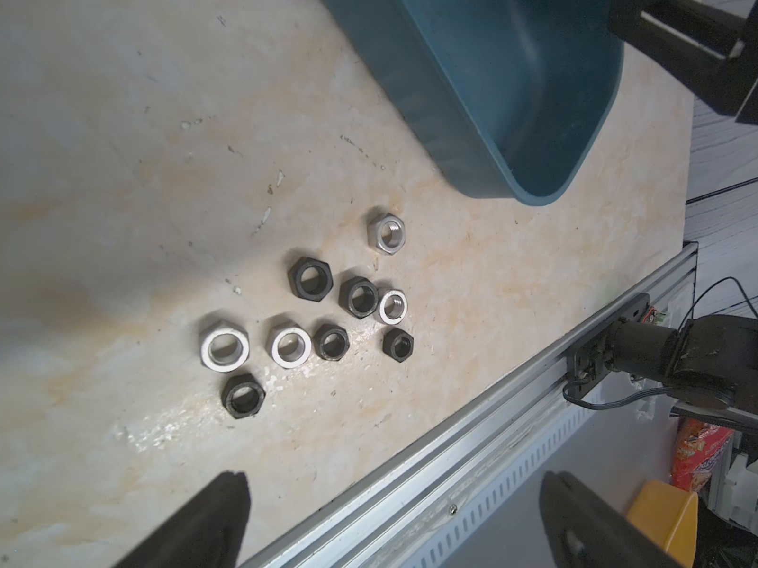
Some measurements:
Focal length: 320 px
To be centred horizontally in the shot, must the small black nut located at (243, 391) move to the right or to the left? right
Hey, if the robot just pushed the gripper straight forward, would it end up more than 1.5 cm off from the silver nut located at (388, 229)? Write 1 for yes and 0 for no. 1
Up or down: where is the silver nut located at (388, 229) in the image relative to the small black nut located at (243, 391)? up
